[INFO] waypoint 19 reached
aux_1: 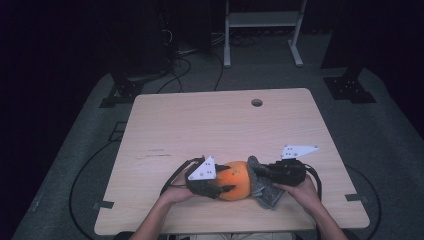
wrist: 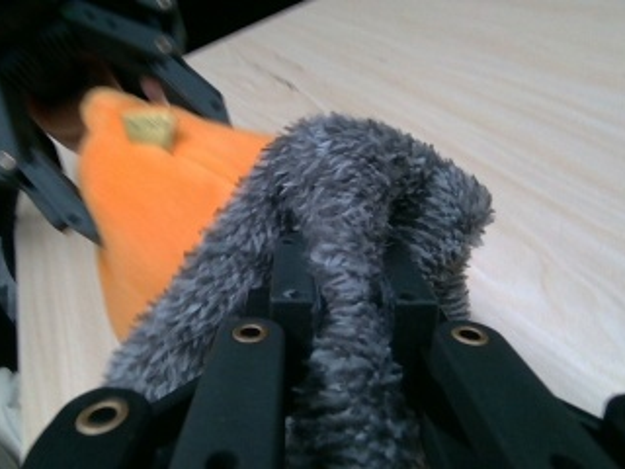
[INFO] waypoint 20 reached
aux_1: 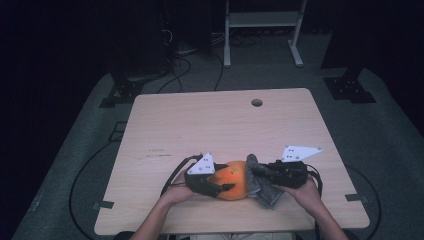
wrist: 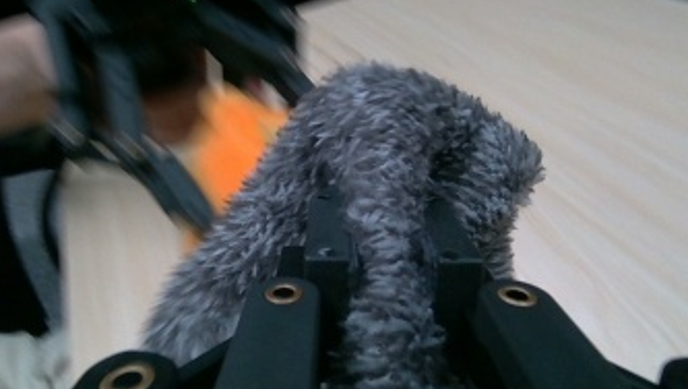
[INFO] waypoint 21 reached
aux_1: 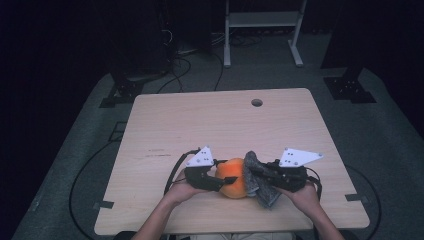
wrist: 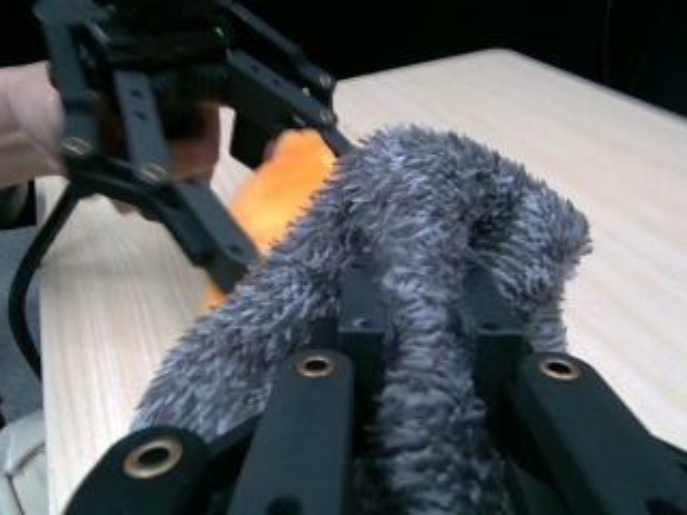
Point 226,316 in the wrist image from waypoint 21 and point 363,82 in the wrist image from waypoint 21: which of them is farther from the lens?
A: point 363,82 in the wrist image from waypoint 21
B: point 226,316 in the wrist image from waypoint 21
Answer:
A: point 363,82 in the wrist image from waypoint 21
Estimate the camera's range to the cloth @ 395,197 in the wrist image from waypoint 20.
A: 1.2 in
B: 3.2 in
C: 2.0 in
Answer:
B: 3.2 in
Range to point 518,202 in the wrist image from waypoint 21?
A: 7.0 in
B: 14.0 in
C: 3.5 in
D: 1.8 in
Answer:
C: 3.5 in
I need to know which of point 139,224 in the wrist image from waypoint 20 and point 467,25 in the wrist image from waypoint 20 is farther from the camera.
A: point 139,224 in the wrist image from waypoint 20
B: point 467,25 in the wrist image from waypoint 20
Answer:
B: point 467,25 in the wrist image from waypoint 20
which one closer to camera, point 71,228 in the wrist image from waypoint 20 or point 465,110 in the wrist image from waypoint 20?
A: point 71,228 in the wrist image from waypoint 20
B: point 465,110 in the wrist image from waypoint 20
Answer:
B: point 465,110 in the wrist image from waypoint 20
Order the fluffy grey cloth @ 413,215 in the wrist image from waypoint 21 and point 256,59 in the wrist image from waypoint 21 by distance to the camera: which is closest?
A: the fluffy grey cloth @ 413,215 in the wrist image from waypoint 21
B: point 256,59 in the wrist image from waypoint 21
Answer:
A: the fluffy grey cloth @ 413,215 in the wrist image from waypoint 21
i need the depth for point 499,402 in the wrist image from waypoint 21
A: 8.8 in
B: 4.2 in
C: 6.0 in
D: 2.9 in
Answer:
D: 2.9 in
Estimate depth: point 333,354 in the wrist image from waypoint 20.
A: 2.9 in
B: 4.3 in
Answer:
A: 2.9 in
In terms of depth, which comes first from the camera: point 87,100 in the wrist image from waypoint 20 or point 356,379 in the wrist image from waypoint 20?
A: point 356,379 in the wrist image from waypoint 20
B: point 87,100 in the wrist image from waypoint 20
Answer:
A: point 356,379 in the wrist image from waypoint 20
